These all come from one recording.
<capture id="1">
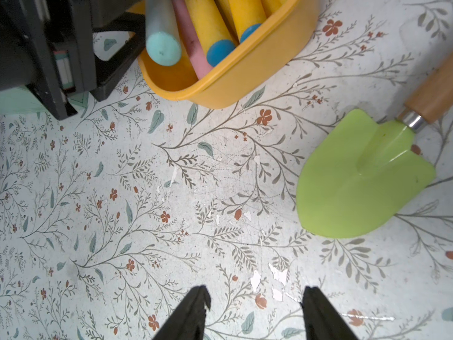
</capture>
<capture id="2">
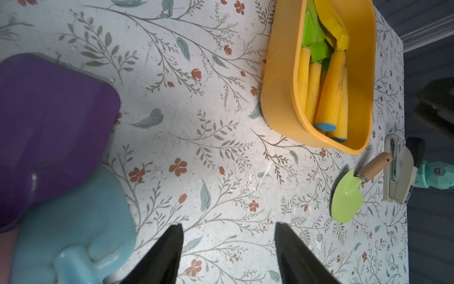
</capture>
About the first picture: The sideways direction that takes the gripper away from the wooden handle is left.
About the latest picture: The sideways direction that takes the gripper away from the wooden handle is left.
